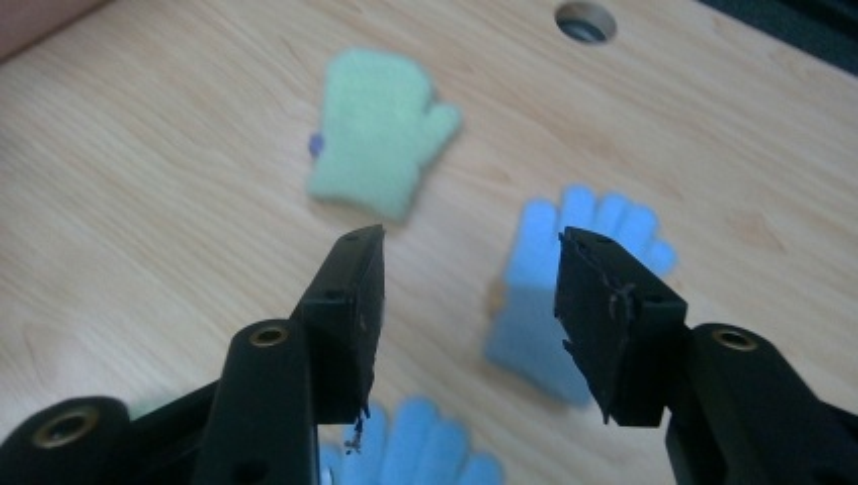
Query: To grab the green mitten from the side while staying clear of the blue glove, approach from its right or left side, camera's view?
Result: Left.
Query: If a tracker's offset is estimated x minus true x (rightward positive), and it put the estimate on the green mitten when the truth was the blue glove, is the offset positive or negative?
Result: Negative.
